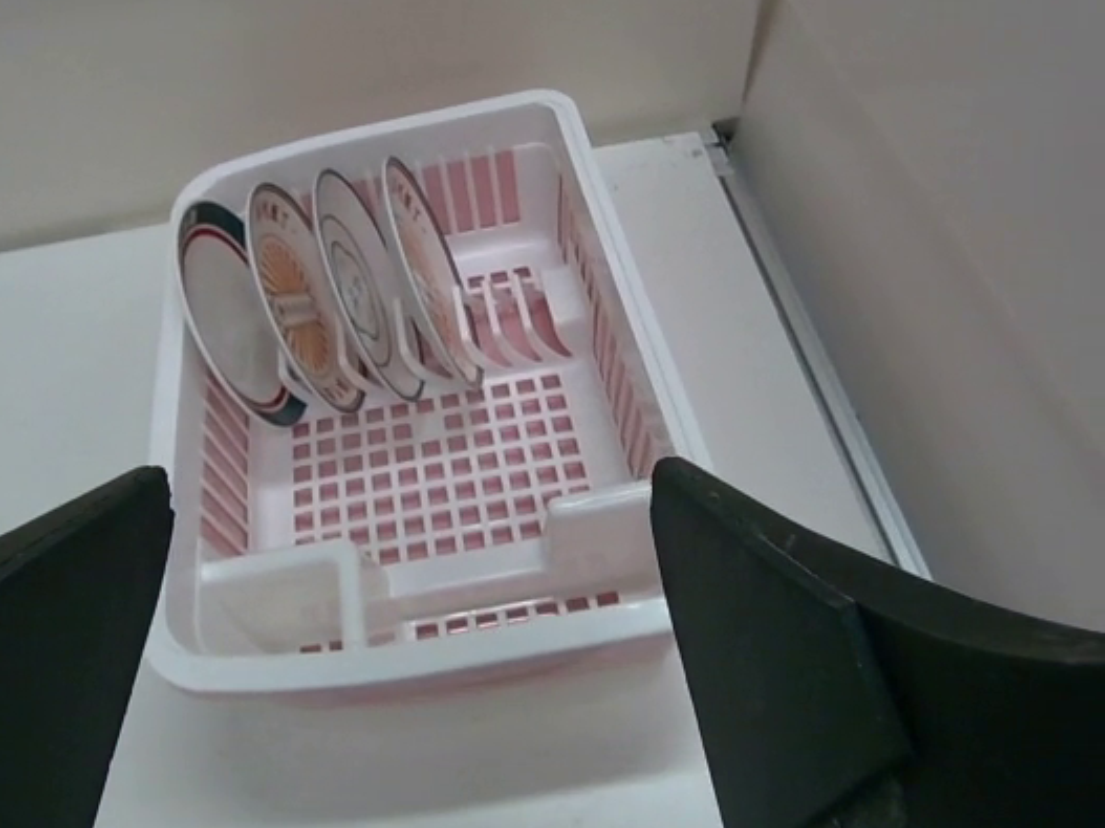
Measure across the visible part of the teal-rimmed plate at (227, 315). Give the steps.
Physical size ≈ 15.8 cm
Edges: (192, 208), (265, 418)
Apparent size = √((265 − 192)² + (418 − 208)²) = 222 px
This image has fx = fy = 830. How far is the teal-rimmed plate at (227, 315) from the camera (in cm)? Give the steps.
Distance = focal length × physical size / apparent size = 830 × 15.8 / 222 = 59.1 cm
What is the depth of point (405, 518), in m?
0.591
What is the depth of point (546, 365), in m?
0.646
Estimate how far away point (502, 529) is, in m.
0.576
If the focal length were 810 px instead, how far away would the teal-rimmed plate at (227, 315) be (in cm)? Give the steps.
Distance = focal length × physical size / apparent size = 810 × 15.8 / 222 = 57.6 cm
